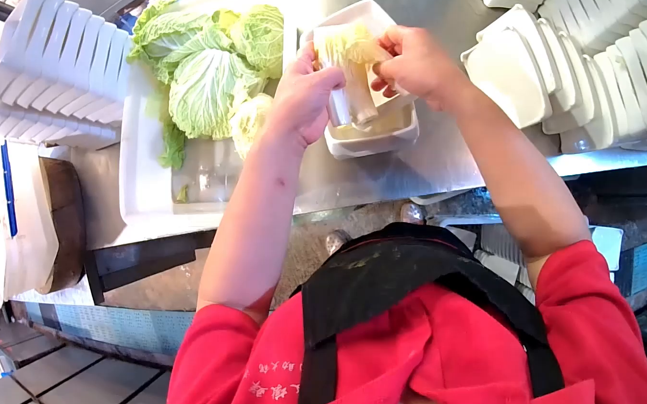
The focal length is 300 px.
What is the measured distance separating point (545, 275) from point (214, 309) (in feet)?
1.085

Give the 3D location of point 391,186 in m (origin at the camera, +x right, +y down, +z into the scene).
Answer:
(0.112, -0.025, 0.478)

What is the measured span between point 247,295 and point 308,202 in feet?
0.790

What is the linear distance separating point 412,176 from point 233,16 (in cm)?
44.0

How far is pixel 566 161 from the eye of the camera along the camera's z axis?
42.5 cm

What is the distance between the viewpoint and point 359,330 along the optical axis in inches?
8.09

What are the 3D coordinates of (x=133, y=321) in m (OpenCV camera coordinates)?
(-1.236, 0.746, 1.506)

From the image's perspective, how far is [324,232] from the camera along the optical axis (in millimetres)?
1299

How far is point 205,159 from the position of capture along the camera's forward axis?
0.530 meters

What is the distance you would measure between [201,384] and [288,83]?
0.903 feet

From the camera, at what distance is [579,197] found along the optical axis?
98.0 cm

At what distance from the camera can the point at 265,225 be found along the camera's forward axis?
0.293 metres

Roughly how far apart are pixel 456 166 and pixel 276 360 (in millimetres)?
416

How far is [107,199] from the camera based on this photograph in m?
0.586

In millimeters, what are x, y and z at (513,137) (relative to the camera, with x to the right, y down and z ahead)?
(180, -65, 236)

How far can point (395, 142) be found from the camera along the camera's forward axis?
38.2cm

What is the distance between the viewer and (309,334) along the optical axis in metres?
0.209

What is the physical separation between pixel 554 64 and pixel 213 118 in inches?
21.92
